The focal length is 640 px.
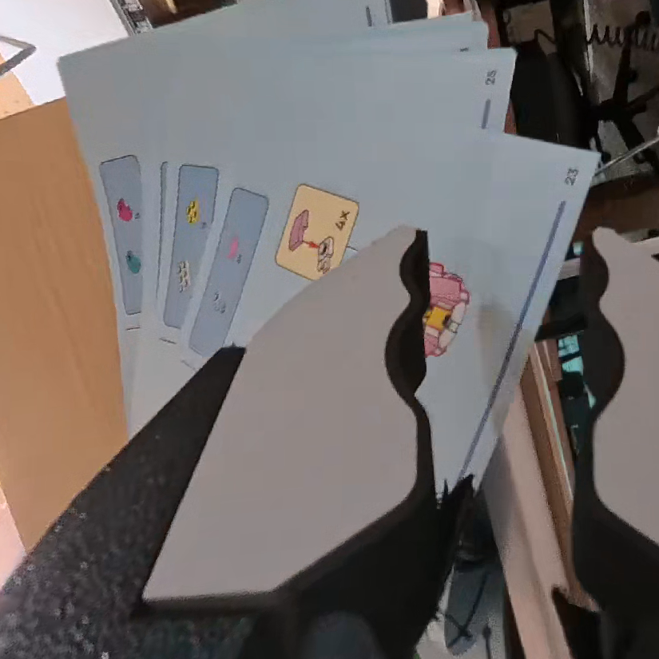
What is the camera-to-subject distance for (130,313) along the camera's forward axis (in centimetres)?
24.4

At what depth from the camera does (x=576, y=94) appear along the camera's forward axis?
227.1cm

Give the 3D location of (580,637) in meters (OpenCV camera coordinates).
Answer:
(0.079, 0.095, 0.193)

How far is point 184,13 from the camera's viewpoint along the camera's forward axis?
3.86 metres

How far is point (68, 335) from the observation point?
0.895ft

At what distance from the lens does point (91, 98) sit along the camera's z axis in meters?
0.24

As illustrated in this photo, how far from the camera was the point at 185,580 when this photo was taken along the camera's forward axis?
0.07 meters

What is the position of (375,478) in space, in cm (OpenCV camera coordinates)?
(0.6, 1.7, 7.7)

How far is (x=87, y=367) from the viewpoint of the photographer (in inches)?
10.70

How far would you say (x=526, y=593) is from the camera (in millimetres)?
191

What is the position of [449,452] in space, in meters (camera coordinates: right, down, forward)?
(0.029, 0.028, 0.147)

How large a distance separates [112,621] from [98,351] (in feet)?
0.68

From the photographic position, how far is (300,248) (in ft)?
0.62
